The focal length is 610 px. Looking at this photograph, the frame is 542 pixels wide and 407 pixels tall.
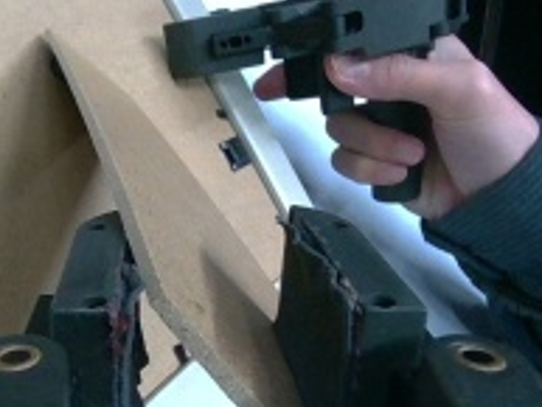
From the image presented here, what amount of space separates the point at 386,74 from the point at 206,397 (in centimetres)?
15.3

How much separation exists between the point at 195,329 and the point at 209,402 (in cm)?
15.7

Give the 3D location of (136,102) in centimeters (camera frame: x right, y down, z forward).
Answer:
(-5.4, -4.0, 23.8)

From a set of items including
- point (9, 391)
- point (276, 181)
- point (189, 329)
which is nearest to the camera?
point (9, 391)

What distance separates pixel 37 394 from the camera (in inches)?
2.35

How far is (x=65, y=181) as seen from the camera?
19.7 centimetres

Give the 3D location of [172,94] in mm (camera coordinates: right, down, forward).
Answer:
(-42, -47, 260)

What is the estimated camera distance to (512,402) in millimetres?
67

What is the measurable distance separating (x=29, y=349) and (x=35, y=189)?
0.13 metres

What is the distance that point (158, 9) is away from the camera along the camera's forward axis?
0.901 feet

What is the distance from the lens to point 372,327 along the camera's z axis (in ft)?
0.26

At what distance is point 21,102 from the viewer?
193 mm

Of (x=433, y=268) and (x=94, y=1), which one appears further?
(x=433, y=268)

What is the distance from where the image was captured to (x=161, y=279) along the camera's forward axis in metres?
0.09

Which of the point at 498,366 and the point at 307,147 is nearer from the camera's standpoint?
the point at 498,366

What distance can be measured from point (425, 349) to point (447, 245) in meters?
0.28

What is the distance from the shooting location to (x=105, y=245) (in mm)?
92

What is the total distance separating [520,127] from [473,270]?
8.1 centimetres

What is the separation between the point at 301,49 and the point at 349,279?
19.4cm

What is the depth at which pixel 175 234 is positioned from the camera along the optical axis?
0.11 meters

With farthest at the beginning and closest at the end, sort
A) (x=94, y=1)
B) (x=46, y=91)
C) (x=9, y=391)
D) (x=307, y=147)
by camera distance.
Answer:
(x=307, y=147), (x=94, y=1), (x=46, y=91), (x=9, y=391)

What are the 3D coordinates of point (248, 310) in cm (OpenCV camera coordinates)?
(-0.5, 2.0, 11.6)
